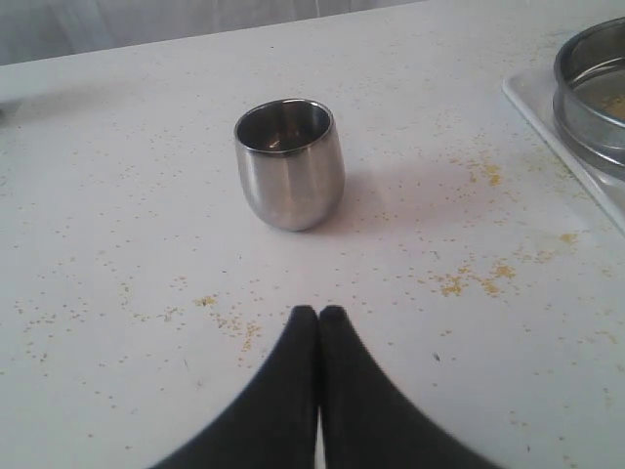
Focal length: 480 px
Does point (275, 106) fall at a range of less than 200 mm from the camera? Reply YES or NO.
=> NO.
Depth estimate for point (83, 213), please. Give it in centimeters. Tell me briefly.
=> From the lens, point (83, 213) is about 39.7 cm away.
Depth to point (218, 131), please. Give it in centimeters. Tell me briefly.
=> The distance from the camera to point (218, 131) is 47.1 cm.
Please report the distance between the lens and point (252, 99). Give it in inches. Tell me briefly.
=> Relative to the camera, point (252, 99) sits at a depth of 20.2 in.
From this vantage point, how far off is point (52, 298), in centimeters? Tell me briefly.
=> The camera sees point (52, 298) at a depth of 33.2 cm.
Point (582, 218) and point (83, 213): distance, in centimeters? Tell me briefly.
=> Point (83, 213) lies at a distance from point (582, 218) of about 37.8 cm.
